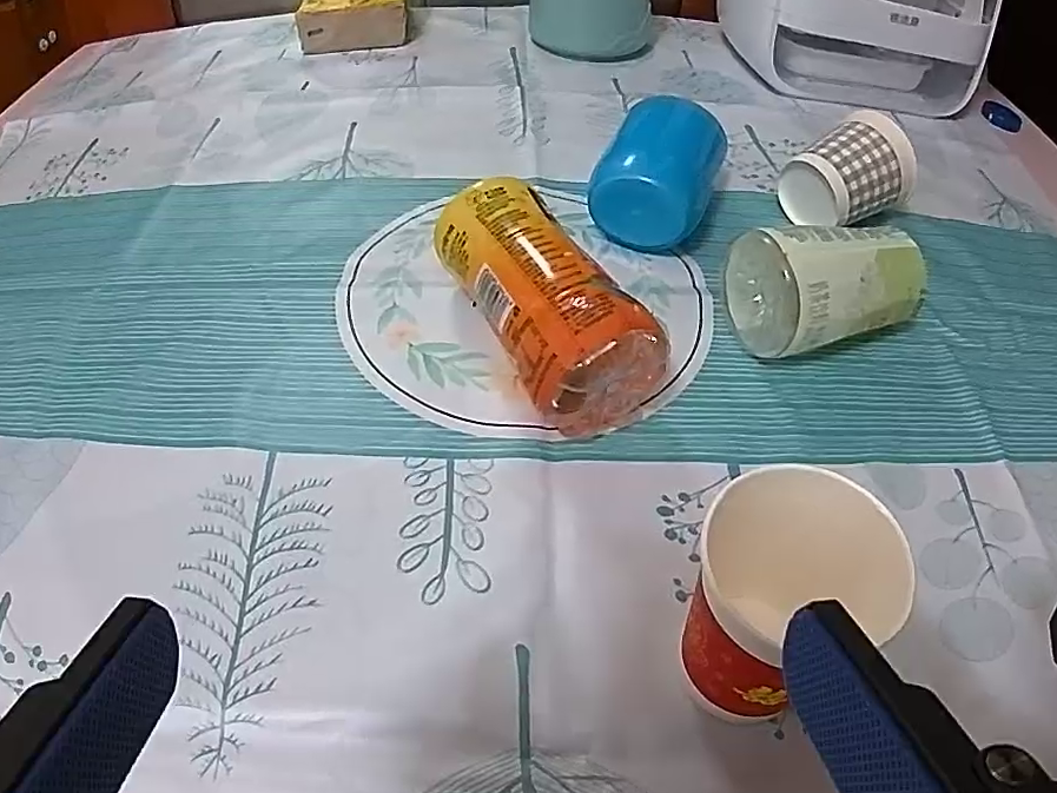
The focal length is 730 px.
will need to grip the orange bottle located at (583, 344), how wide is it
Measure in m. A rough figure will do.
0.05 m
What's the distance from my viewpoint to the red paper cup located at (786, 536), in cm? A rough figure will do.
21 cm
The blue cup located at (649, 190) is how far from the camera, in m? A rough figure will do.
0.38 m
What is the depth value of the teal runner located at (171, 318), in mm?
383 mm
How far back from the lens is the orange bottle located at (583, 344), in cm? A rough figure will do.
28 cm
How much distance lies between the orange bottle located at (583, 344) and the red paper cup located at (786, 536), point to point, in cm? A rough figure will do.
11 cm
